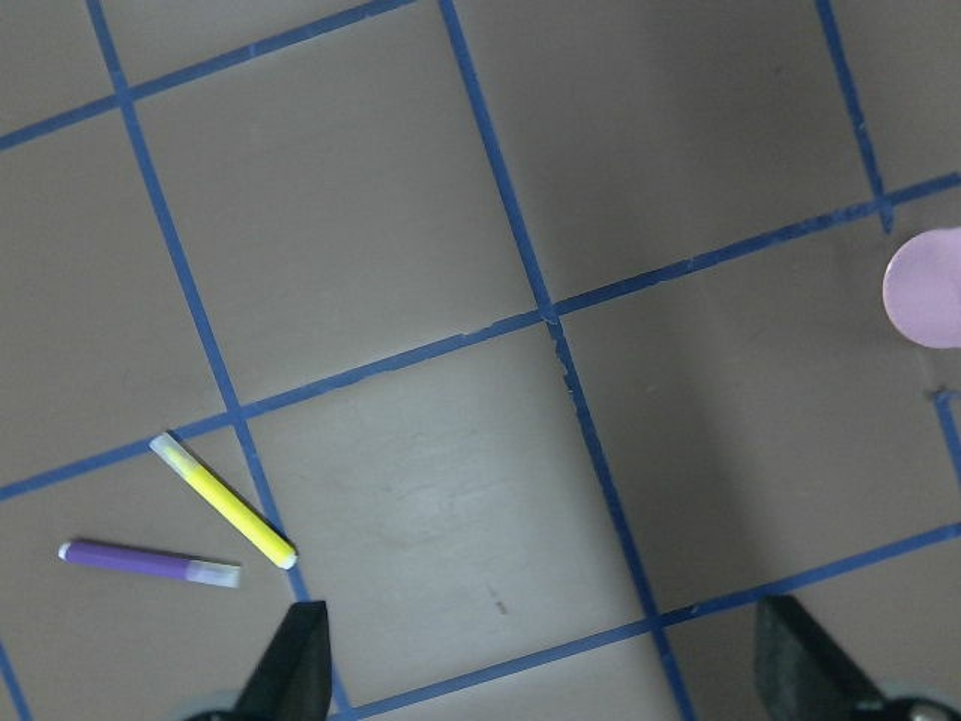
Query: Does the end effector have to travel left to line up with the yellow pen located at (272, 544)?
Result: Yes
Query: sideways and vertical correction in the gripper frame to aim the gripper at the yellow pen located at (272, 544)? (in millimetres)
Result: 167 millimeters left, 110 millimeters down
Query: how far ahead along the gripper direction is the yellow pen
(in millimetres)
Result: About 335 millimeters
